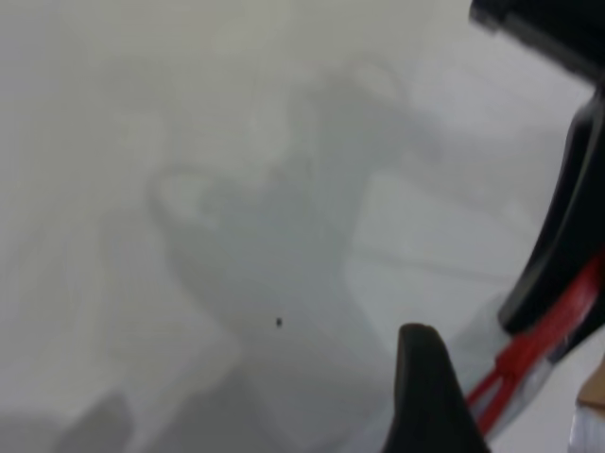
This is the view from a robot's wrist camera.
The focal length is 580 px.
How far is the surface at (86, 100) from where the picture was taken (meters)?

0.327 m

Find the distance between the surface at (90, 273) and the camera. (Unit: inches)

11.5 in

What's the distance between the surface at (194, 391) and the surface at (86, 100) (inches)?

6.7 in

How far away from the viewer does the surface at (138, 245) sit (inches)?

12.2 in

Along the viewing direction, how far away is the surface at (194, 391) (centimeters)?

29.8 cm

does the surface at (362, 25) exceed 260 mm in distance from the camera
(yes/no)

Yes

